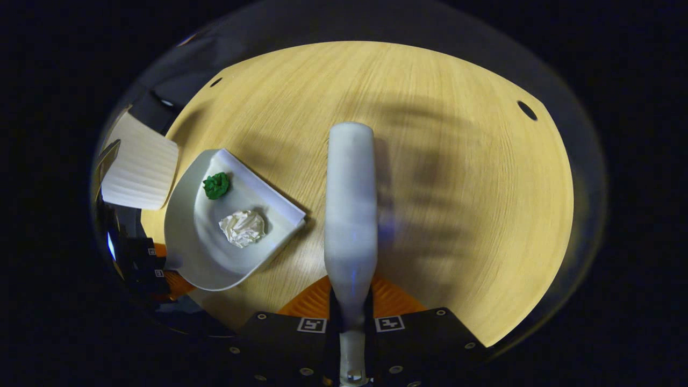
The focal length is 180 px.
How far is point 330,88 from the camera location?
0.726 feet

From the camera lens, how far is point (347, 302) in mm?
99

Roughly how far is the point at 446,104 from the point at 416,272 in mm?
258

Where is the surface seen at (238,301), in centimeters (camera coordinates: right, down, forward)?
(-16.9, 18.8, 18.6)

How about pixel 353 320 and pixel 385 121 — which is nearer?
pixel 353 320

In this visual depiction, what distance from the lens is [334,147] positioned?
12.8 centimetres

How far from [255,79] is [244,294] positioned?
481 mm

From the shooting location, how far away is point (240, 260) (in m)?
0.191

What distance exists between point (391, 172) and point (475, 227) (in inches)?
4.98

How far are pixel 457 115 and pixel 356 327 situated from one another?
0.296 m

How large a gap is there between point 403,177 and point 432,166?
39 mm

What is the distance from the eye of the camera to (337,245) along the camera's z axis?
4.25 inches

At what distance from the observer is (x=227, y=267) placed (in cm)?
19.0

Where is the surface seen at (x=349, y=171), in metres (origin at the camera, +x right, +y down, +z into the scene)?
(0.003, -0.021, 0.119)

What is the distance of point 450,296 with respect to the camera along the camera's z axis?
14.3cm

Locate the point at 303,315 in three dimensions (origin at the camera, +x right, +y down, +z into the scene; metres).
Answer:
(-0.025, 0.079, 0.077)

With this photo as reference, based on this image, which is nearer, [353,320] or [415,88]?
[353,320]

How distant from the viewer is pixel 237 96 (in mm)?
260

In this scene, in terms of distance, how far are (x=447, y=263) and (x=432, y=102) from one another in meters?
0.239

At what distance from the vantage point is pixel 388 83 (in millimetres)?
206

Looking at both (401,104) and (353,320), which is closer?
(353,320)
